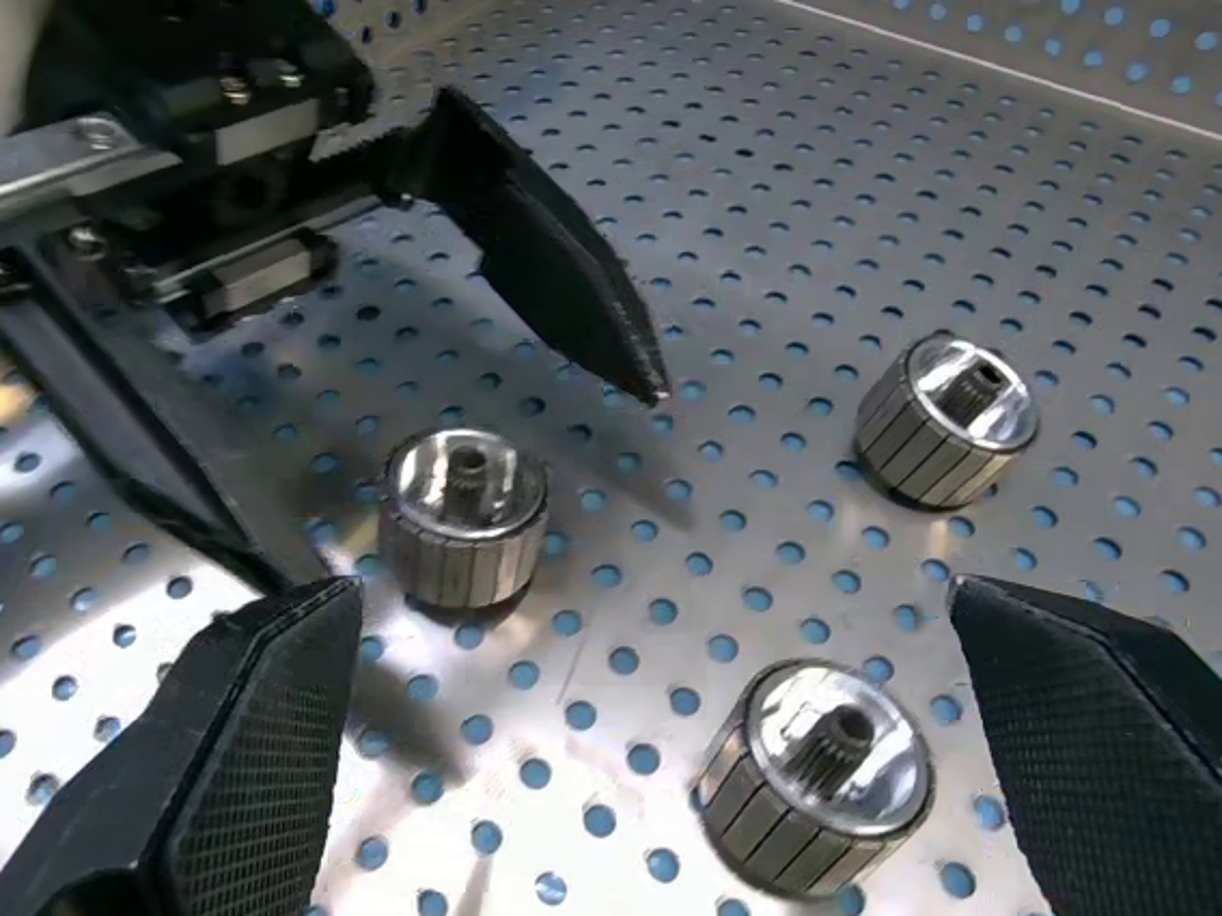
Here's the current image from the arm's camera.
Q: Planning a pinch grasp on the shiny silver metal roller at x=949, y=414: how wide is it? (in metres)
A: 0.039
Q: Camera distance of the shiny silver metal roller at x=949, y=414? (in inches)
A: 7.6
